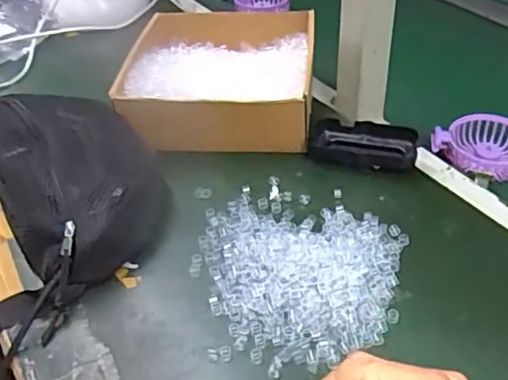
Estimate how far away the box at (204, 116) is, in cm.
68.2
